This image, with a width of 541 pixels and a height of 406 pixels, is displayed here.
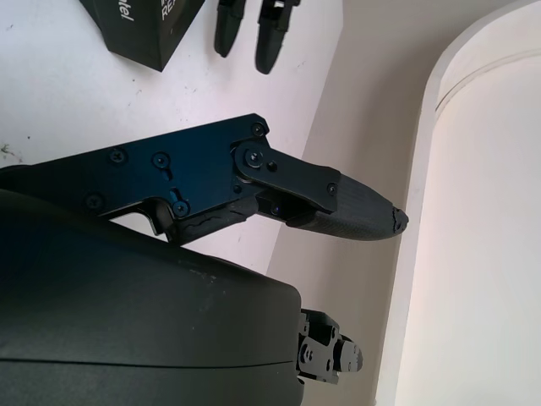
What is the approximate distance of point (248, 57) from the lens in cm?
42.8

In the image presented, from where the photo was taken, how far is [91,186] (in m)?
0.070

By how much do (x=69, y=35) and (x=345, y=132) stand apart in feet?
2.738

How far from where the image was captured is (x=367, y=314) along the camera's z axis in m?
0.756

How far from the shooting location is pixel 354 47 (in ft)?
3.386

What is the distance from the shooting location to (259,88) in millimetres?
478

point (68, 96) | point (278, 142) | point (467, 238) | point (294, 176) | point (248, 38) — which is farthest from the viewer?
point (467, 238)

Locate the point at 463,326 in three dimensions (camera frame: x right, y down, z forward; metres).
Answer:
(0.403, 0.264, 0.713)

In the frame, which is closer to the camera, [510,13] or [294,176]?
[294,176]

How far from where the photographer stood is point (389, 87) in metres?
0.984

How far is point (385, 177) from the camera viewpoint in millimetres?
896

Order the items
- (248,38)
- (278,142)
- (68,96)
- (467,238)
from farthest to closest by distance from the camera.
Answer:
1. (467,238)
2. (278,142)
3. (248,38)
4. (68,96)

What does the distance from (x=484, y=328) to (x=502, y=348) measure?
46mm

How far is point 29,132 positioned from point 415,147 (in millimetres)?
741

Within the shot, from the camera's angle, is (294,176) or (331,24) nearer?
(294,176)

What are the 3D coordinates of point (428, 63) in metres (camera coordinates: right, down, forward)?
(0.448, -0.417, 0.975)

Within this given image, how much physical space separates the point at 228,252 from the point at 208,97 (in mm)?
245

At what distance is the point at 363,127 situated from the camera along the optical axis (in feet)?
3.183

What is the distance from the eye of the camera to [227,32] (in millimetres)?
316

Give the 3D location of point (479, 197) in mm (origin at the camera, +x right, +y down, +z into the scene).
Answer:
(496, -16, 809)

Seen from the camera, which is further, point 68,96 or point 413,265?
point 413,265

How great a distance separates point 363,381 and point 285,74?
2.115ft

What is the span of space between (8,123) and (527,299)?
882 millimetres
